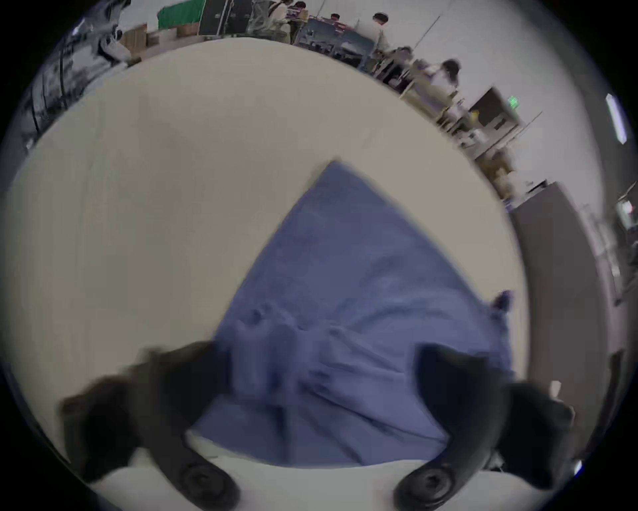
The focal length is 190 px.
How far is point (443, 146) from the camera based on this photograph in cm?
62.9

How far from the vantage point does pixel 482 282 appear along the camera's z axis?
348 millimetres

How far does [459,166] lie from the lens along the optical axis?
2.084ft
